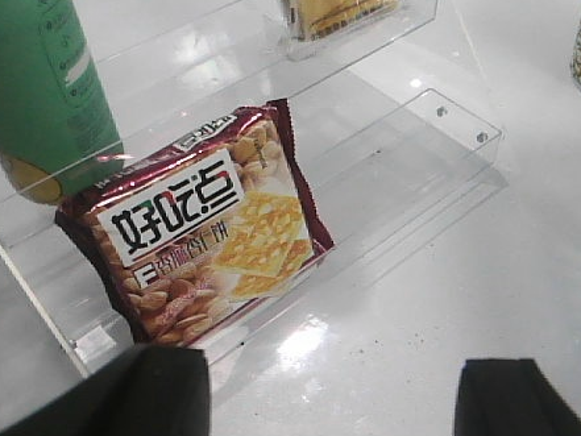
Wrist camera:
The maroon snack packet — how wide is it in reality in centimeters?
13.7
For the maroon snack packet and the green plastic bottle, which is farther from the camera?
maroon snack packet
